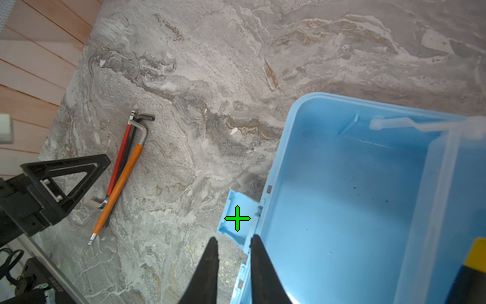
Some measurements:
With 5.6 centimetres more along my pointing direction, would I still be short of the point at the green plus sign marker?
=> Yes
